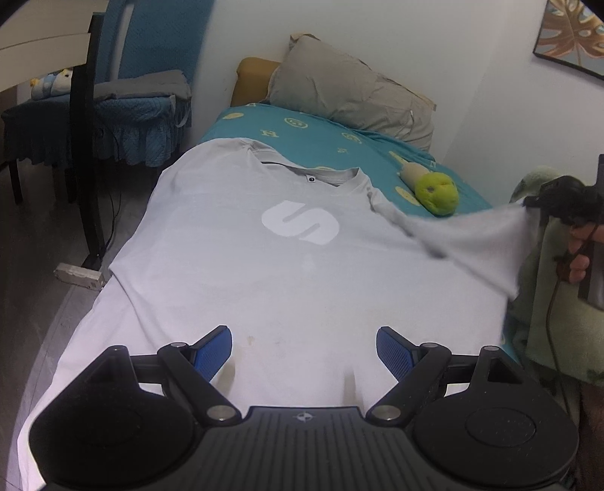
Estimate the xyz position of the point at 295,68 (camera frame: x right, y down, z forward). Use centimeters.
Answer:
(-3.5, -71.5, 84.6)

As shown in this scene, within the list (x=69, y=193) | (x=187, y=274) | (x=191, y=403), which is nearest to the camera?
(x=191, y=403)

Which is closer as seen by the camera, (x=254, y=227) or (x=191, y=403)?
(x=191, y=403)

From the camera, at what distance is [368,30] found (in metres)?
0.866

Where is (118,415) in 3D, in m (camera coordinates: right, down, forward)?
(-0.046, 0.037, 0.050)

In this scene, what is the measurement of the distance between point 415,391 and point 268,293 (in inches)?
8.26

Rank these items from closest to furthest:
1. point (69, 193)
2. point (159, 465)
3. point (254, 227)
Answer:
point (159, 465) → point (254, 227) → point (69, 193)

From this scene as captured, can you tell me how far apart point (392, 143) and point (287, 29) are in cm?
65.3

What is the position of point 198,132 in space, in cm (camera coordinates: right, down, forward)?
(-48.9, -60.4, 112.0)

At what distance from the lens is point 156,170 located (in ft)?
2.733

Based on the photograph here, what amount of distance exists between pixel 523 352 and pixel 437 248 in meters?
0.231

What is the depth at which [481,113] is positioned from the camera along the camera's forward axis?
1040 millimetres

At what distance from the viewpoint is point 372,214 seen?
42.7 centimetres

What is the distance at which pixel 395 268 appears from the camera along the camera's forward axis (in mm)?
348

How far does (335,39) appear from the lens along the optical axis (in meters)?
0.894

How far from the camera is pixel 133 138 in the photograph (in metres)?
0.707

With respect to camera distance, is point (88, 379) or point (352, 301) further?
point (352, 301)

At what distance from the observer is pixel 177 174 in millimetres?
392

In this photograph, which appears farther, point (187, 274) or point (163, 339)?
point (187, 274)

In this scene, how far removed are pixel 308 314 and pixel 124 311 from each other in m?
0.173

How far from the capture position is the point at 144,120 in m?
0.670

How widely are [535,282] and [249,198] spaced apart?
468mm

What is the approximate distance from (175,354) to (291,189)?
354mm
